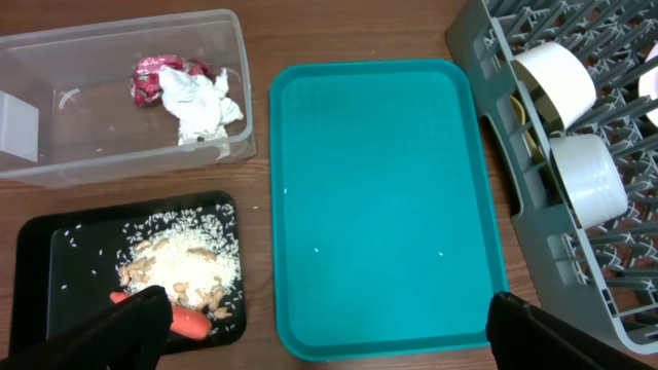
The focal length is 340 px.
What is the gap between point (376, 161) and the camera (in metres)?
0.484

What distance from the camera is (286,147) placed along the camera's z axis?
0.486 m

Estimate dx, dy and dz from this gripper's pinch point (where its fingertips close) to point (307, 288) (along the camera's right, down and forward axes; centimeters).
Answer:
(-2.8, 10.1, 34.4)

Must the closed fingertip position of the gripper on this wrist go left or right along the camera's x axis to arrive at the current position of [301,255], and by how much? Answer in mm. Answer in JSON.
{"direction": "left", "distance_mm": 37}

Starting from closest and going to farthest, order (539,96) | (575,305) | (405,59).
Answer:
(575,305), (539,96), (405,59)

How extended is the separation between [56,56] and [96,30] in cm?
7.7

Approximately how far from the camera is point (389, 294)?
440 mm

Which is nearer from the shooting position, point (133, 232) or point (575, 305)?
point (575, 305)

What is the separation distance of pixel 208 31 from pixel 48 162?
29.4 centimetres

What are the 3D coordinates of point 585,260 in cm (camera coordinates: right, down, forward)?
(28.4, 8.3, 36.8)

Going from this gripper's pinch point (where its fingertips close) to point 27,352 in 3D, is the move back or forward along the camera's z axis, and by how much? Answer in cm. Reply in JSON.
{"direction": "back", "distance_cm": 3.7}

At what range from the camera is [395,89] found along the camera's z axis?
51.3 centimetres

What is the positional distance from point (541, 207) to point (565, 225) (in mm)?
40

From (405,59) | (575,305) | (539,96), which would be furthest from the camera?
(405,59)

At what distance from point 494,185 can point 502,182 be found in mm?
13

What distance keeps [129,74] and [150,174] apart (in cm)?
15.9

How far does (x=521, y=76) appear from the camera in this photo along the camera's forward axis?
41.5 cm

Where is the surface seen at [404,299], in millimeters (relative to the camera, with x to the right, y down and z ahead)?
(98, 150, 439)

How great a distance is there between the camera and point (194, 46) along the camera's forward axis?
1.531ft

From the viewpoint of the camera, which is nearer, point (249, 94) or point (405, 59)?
point (249, 94)

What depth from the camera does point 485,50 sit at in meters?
0.462

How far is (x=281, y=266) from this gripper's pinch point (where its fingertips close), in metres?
0.356

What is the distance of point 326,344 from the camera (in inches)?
16.68

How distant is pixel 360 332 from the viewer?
428 mm

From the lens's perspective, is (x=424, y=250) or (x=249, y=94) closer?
(x=249, y=94)

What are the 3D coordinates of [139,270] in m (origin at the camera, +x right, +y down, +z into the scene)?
(-0.250, 0.111, 0.434)

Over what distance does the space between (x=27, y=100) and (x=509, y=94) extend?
651 mm
